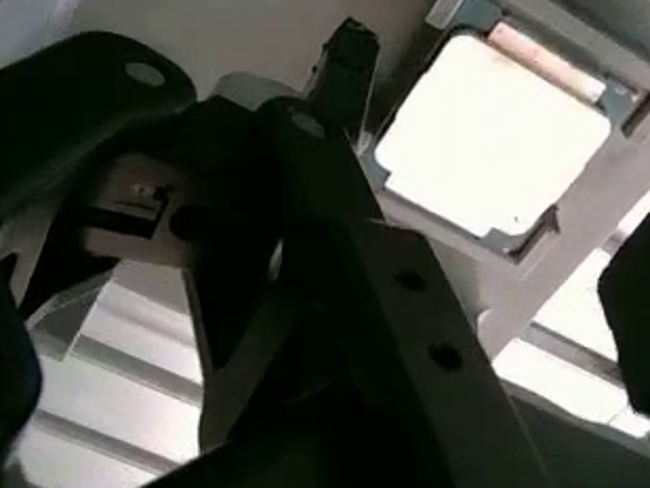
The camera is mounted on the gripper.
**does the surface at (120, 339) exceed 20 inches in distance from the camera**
No

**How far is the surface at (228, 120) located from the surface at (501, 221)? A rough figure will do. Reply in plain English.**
Estimated: 4 inches.

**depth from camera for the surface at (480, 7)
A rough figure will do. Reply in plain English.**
I'd estimate 7 inches.

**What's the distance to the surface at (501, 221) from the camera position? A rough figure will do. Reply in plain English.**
8 inches or so.

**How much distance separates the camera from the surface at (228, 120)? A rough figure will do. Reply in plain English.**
That's 5 inches.

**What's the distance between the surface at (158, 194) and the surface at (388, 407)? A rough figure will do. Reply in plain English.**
Roughly 2 inches in a straight line.

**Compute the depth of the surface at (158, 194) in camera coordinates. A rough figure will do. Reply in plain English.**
The depth is 4 inches.

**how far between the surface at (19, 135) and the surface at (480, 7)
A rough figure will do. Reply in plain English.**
Just about 4 inches.

